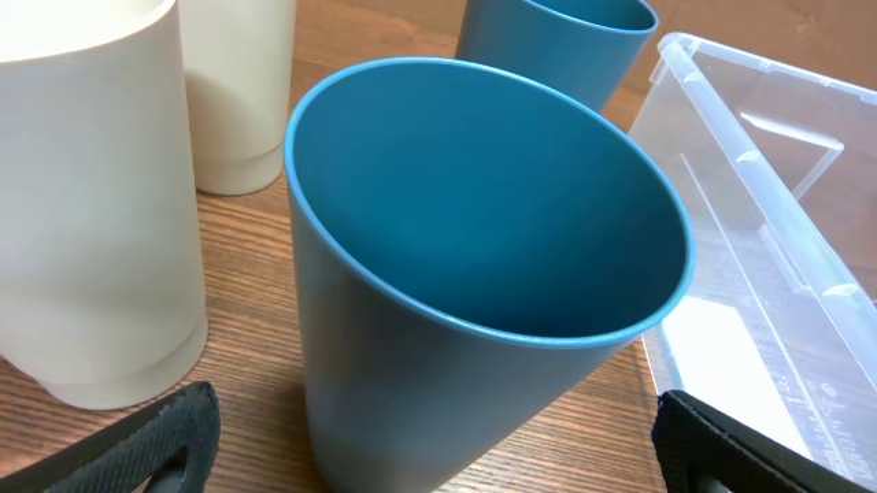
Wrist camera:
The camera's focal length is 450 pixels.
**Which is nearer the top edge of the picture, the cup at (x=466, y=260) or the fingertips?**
The cup at (x=466, y=260).

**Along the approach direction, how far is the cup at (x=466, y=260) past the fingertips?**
About 7.7 centimetres.

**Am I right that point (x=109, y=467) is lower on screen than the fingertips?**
Yes.

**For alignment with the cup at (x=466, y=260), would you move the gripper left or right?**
Right.

